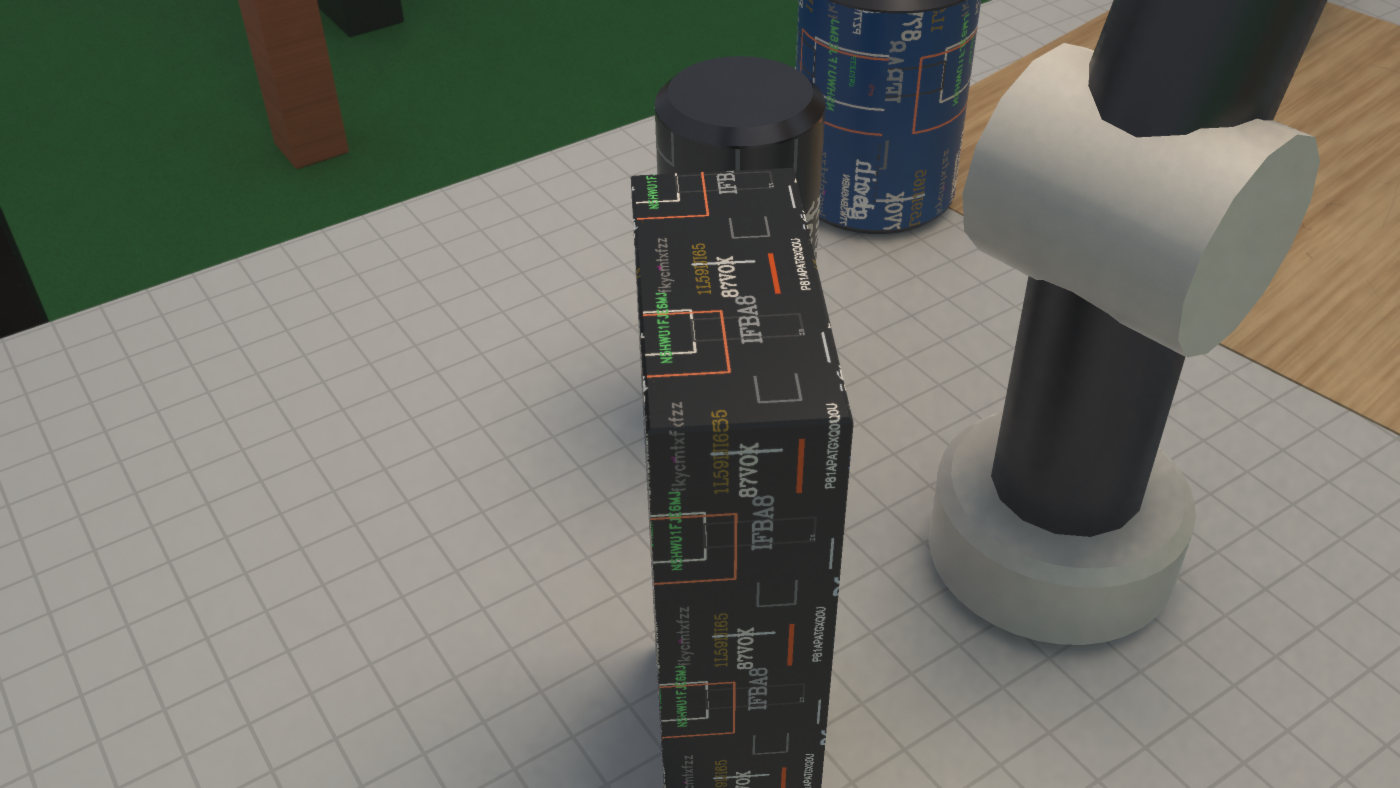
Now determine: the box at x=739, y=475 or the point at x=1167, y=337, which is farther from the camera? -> point at x=1167, y=337
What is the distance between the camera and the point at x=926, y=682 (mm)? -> 406
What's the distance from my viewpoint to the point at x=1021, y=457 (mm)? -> 398
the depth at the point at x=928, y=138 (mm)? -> 553
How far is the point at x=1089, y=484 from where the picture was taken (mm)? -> 389
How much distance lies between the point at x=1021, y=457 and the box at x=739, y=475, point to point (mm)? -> 174
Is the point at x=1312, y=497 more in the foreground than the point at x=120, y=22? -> yes
